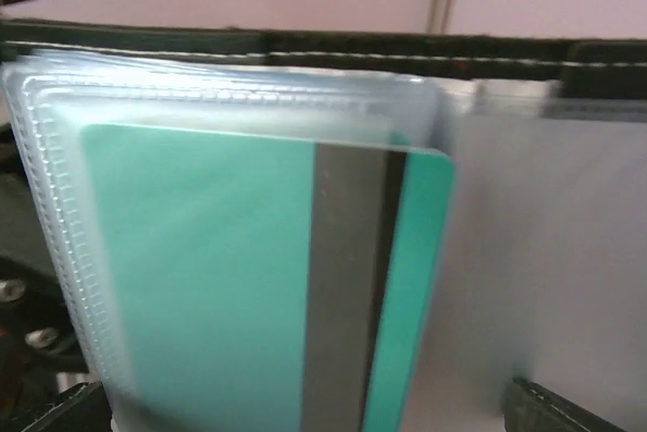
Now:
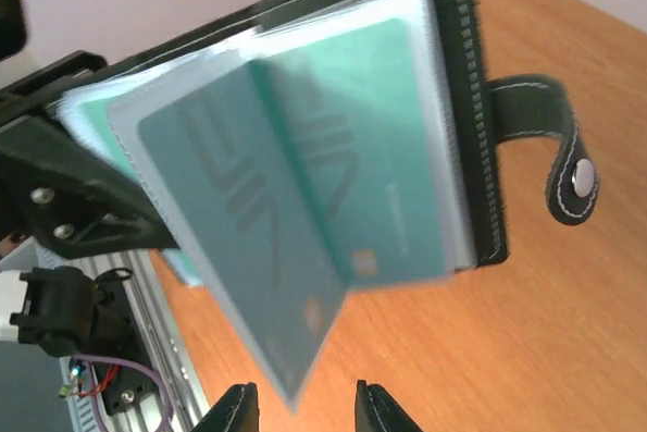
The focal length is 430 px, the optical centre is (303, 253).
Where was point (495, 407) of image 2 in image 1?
out of view
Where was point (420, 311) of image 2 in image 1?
hidden
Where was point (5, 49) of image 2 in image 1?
moved
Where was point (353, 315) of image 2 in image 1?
hidden
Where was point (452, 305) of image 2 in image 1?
hidden
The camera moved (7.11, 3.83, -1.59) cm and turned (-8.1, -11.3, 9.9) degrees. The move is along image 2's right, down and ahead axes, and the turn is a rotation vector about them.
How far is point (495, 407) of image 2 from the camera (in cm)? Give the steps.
Match in image 1: out of view, so can't triangulate
Depth ≈ 40.6 cm
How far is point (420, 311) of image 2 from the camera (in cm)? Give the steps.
Match in image 1: hidden, so can't triangulate
Depth ≈ 46.7 cm
